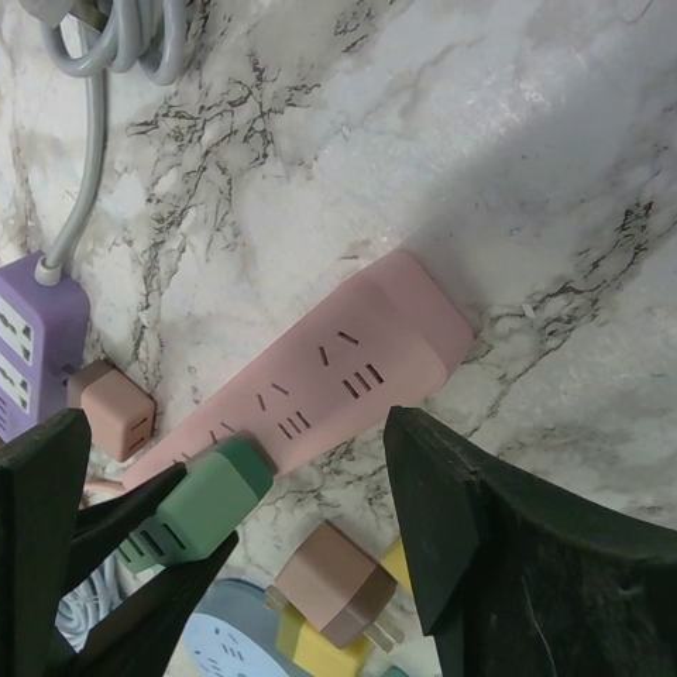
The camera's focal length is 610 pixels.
For 'the gripper does not have the pink power strip on its ___ side' to be inaccurate in the camera view, which word goes in the blank, right or left? right
To turn away from the teal plug at pixel x=226, y=483, should the wrist camera pan right or left? right
Turn the image a quarter turn counterclockwise. Which of the pink power strip or the teal plug at pixel x=226, y=483 would then be further left? the pink power strip
The teal plug at pixel x=226, y=483 should sit in the middle of the final image. Trimming is not allowed, only adding canvas: which side, left or right? left
Cutting away the image from the top down, is the yellow plug at pixel x=388, y=563 gone before the pink power strip? no
